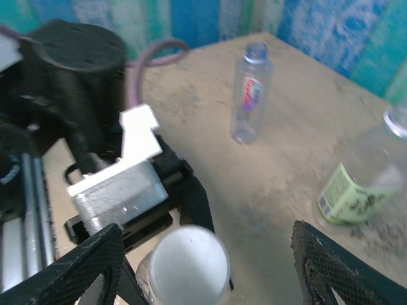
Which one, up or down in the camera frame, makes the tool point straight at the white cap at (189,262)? Down.
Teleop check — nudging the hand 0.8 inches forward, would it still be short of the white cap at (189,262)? Nope.
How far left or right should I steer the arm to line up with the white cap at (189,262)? Left: 0.3 inches.
